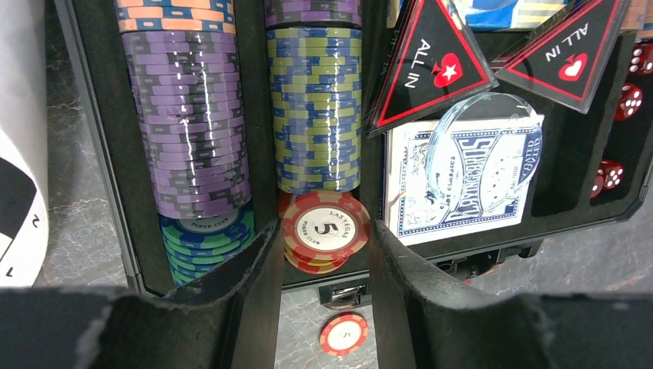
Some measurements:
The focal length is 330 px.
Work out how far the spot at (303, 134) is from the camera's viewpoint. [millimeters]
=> ~132 millimeters
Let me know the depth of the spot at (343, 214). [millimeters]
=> ~140 millimeters
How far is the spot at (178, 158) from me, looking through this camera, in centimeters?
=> ~12.1 centimeters
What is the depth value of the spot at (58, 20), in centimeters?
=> ~15.0 centimeters
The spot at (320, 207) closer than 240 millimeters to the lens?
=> yes
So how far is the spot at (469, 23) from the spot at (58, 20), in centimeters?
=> ~18.4 centimeters
